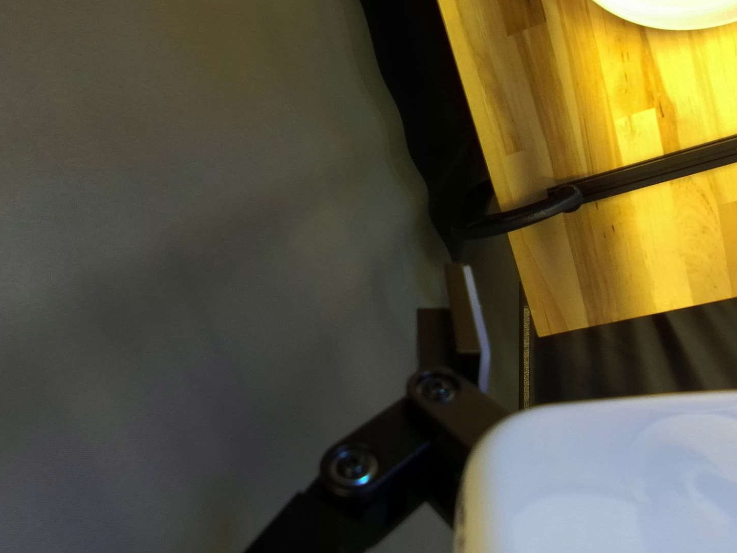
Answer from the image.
depth to the surface at x=73, y=87:
28.3 centimeters.
depth to the surface at x=702, y=450:
6.9 centimeters.
depth to the surface at x=6, y=290:
23.4 centimeters.
depth to the surface at x=155, y=90:
32.6 centimeters.
depth to the surface at x=639, y=119:
47.6 centimeters.
depth to the surface at x=30, y=62:
26.8 centimeters.
